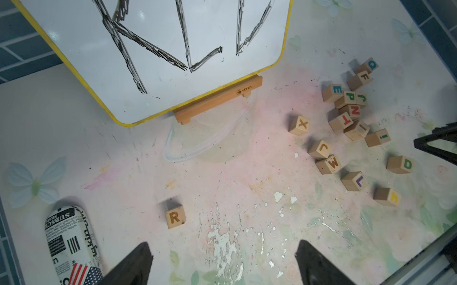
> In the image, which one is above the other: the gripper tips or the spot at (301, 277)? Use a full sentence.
In the image, the gripper tips are above the spot at (301, 277).
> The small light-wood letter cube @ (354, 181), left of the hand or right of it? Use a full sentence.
To center on the small light-wood letter cube @ (354, 181), the arm must translate right.
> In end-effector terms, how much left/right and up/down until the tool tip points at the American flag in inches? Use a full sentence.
Pointing the fingers straight at the American flag calls for a shift of 8.9 inches left and 7.8 inches down.
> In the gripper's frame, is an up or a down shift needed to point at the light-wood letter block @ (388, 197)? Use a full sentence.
For pointing at the light-wood letter block @ (388, 197), the required vertical shift in the gripper's frame is down.
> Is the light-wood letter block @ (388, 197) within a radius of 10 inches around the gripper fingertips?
nope
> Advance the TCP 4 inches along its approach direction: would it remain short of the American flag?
nope
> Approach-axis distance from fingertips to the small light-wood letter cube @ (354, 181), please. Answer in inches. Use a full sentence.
Counting only the direction the gripper points, the small light-wood letter cube @ (354, 181) is ahead of the jaw tips by 8.4 inches.
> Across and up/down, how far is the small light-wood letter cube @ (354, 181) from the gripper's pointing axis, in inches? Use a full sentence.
The in-plane displacement from the gripper axis to the small light-wood letter cube @ (354, 181) amounts to 10.9 inches right and 4.5 inches down.
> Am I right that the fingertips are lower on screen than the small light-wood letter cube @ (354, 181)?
Yep.
